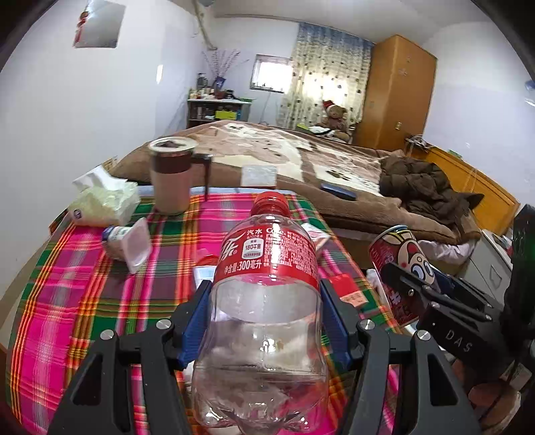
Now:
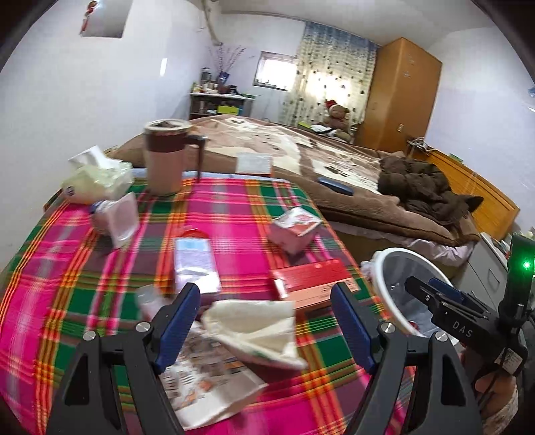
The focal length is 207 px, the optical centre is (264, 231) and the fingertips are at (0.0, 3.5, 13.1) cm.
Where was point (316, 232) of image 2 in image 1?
[324, 247]
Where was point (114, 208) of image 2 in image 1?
[128, 235]
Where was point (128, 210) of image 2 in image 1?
[141, 236]
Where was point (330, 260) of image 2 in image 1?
[339, 274]
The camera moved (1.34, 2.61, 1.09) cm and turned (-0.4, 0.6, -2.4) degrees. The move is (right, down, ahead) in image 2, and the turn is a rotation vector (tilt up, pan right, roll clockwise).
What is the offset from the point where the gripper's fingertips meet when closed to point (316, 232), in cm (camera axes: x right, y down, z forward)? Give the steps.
Same point in image 1: (324, 247)
Lens distortion: small
With the camera's turn undone = (324, 247) rotated by (0.4, -0.6, 2.4) degrees = (321, 248)
Disparity in y = 248 - 232 = 16 px
Pixels from centre = 248 - 231 = 17 px
Depth = (focal length * move down - pixels from centre * move ahead) / disparity = (207 * 2.61 - 17 * 1.09) / 16 = (540.27 - 18.53) / 16 = 521.74 / 16 = 32.6 cm
Right of the camera = (x - centre x) * depth / focal length = (316 - 264) * 32.6 / 207 = 8.2 cm
Down from the camera = (y - centre y) * depth / focal length = (232 - 231) * 32.6 / 207 = 0.2 cm
Offset = (right, down, depth) - fingertips = (8.2, 0.2, 32.6) - (0.0, 3.5, 13.1) = (8.2, -3.3, 19.5) cm
Between the fingers? no
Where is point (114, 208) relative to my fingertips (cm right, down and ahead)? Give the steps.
Same point in image 1: (128, 235)
Lens distortion: too large to triangulate
Estimated depth ≈ 20.9 cm
Right of the camera ≈ -19.0 cm
Down from the camera ≈ -3.0 cm
Offset = (right, down, depth) - fingertips = (-19.0, -3.0, 20.9) - (0.0, 3.5, 13.1) = (-19.0, -6.5, 7.8) cm
Between the fingers? no
